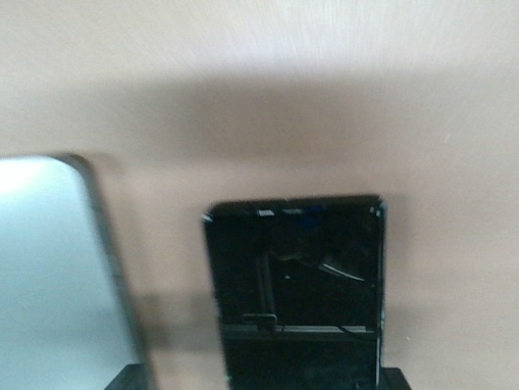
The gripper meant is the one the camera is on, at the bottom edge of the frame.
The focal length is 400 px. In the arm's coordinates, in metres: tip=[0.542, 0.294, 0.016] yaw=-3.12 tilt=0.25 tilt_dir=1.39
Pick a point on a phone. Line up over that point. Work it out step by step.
Phone: at (297, 323)
Where the gripper would land: (268, 373)
Offset right in the image ≈ 0.012 m
Offset up in the image ≈ 0.025 m
Image right, in the arm's axes = (cos(yaw), sin(yaw)) = (cos(-3.12), sin(-3.12)) = (-1.000, -0.022)
Image up, in the arm's axes = (-sin(yaw), cos(yaw)) = (0.022, -1.000)
Move = offset right * image right + offset up * image up = 0.012 * (-1.000, -0.022) + 0.025 * (0.022, -1.000) = (-0.011, -0.025) m
New position = tip + move = (0.542, 0.294) + (-0.011, -0.025) = (0.531, 0.269) m
Length of the move = sqrt((-0.011)^2 + (-0.025)^2) = 0.027 m
Lined up to begin with (within 0.02 m)? 0.027 >= 0.02, so no
